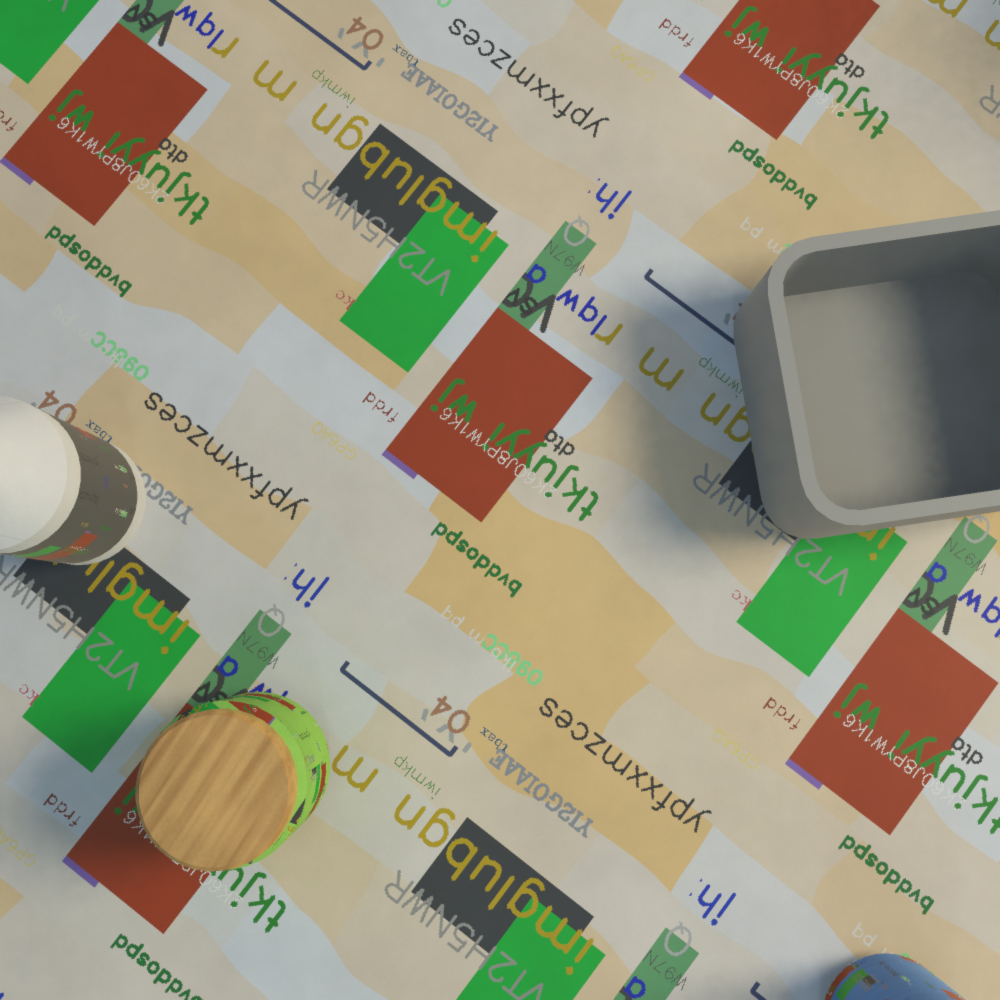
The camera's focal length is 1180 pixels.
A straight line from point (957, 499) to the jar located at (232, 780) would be 35.3 cm long.
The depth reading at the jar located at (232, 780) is 51.5 cm.
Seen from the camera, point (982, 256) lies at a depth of 61.4 cm.
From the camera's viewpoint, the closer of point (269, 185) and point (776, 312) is point (776, 312).
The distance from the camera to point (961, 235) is 57.0 cm.
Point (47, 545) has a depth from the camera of 53.8 cm.
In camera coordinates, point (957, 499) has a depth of 54.7 cm.
